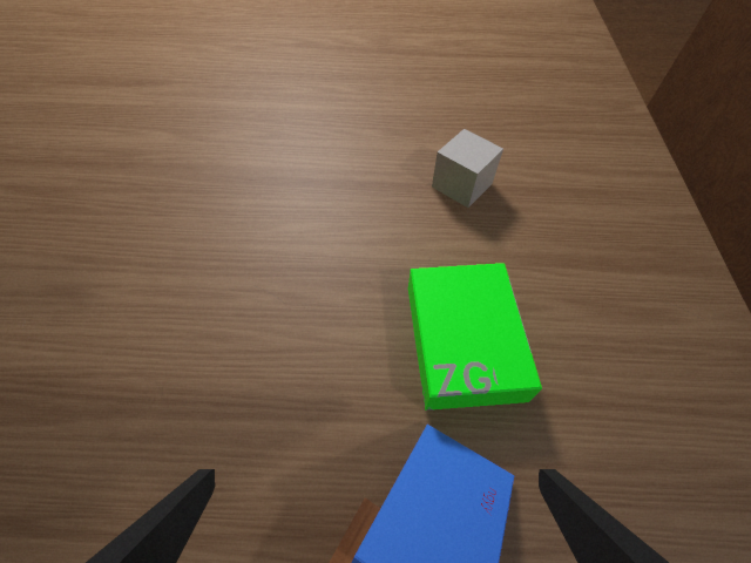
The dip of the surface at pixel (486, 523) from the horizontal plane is 37 deg.
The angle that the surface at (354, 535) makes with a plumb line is 90 deg.
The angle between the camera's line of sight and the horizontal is 57 deg.
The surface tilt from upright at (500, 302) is 90 deg.
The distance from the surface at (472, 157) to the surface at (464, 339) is 0.113 m.
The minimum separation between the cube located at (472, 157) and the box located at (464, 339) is 0.056 m.
